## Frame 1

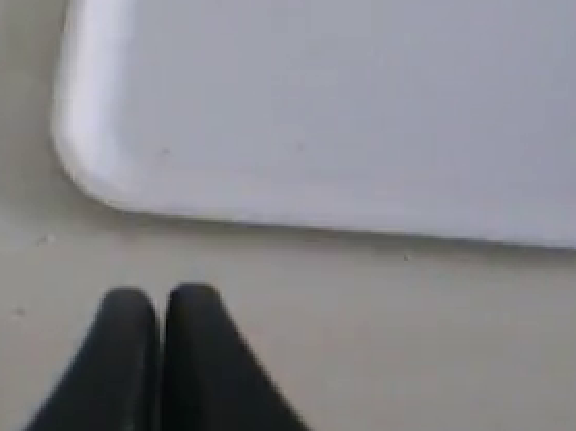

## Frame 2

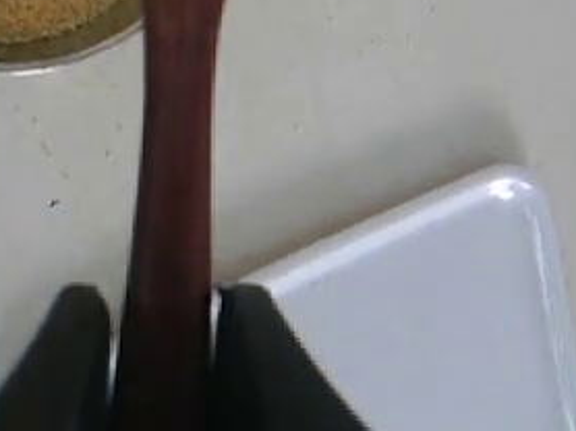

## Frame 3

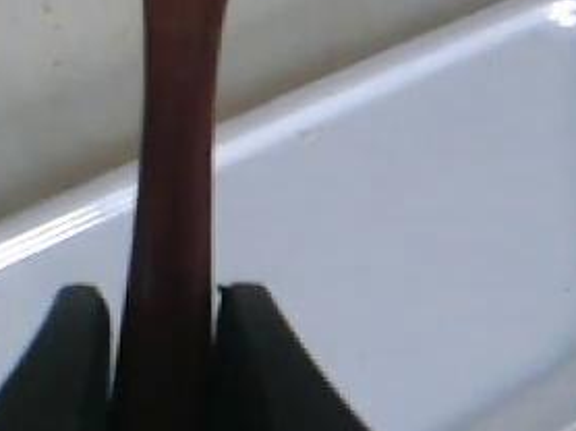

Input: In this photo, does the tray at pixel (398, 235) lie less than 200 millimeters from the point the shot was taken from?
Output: No.
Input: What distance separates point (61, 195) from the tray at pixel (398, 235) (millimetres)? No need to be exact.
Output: 133 millimeters.
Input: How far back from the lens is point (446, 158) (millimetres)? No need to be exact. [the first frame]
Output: 319 millimeters.
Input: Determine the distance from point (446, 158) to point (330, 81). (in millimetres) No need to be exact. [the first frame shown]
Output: 43 millimeters.
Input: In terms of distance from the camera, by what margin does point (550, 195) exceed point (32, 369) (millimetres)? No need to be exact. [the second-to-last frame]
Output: 412 millimeters.
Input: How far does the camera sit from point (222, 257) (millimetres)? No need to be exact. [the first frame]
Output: 307 millimeters.
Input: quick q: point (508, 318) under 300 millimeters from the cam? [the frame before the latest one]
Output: No.
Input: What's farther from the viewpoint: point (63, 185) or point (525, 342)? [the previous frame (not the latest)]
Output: Point (525, 342).
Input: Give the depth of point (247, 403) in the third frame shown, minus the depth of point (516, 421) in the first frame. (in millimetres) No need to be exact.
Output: -195 millimeters.
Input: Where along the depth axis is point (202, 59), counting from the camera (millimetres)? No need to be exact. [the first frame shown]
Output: 331 millimeters.
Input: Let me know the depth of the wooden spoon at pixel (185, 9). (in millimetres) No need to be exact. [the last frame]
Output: 103 millimeters.
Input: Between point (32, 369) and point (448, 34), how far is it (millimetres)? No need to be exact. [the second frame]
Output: 382 millimeters.
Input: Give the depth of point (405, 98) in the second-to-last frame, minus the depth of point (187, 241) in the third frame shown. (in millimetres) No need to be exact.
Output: 345 millimeters.
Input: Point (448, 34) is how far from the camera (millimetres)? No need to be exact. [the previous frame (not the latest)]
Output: 453 millimeters.
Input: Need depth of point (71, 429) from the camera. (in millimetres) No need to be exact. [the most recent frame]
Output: 86 millimeters.
